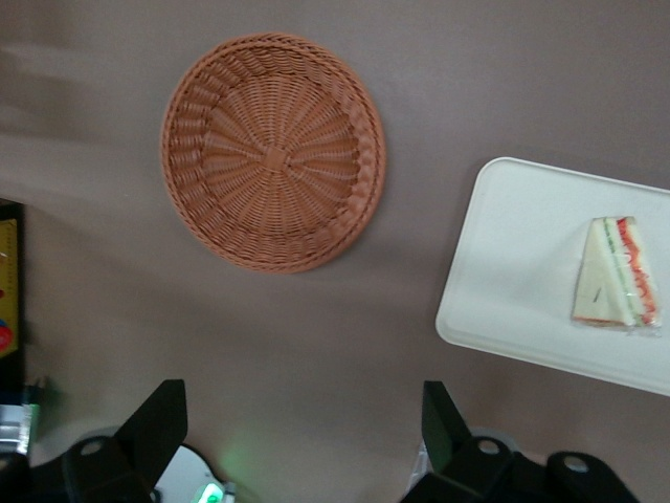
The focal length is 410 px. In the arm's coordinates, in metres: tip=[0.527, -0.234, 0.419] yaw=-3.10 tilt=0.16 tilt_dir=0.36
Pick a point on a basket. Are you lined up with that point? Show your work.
Basket: pixel (275, 166)
Going straight down, the gripper lands at: (372, 230)
Offset right in the picture ≈ -0.130 m
Offset up in the picture ≈ 0.089 m
Picture right, in the arm's axes = (cos(yaw), sin(yaw)) = (cos(-3.10), sin(-3.10)) = (-0.999, -0.042)
Picture up, in the arm's axes = (-sin(yaw), cos(yaw)) = (0.042, -0.999)
Move = offset right × picture right + offset up × picture up = -0.130 × (-0.999, -0.042) + 0.089 × (0.042, -0.999) = (0.134, -0.083) m
New position = tip + move = (0.527, -0.234) + (0.134, -0.083) = (0.661, -0.317) m
Length of the move = √(0.134² + (-0.083)²) = 0.158 m
Lined up (within 0.02 m)? 0.158 ≥ 0.02, so no
